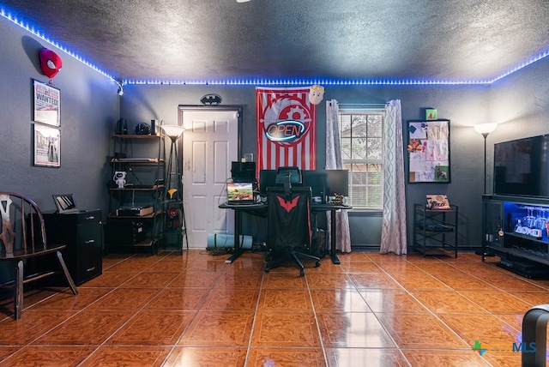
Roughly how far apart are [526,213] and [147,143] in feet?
17.9

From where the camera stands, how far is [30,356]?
1729mm

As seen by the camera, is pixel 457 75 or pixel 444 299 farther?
pixel 457 75

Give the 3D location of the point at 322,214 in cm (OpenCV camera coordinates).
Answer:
(77, 50, 451)

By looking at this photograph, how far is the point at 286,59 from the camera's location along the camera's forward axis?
12.3ft

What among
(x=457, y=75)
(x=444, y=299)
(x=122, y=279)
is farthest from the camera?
(x=457, y=75)

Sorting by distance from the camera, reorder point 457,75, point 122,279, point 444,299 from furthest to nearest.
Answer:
point 457,75
point 122,279
point 444,299

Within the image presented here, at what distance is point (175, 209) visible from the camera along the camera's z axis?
4477 mm

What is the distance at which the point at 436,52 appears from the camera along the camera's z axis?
11.5 feet

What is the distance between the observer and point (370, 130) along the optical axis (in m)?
4.70

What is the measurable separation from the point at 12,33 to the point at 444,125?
18.3 feet

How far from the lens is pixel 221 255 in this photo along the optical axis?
4.25 meters

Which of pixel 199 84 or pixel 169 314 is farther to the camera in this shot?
pixel 199 84

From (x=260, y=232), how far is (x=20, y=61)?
355 cm

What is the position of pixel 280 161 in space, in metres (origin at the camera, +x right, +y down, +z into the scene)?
(0.10, -0.35, 4.55)

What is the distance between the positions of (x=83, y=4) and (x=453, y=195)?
5303mm

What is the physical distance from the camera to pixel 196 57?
3.67m

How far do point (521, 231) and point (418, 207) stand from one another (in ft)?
4.18

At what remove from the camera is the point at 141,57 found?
145 inches

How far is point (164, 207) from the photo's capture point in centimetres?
445

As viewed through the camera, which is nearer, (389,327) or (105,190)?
(389,327)

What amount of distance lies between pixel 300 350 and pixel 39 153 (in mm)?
3310

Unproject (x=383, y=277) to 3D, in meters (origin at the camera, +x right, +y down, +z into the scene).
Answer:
(1.25, 1.07, 3.26)
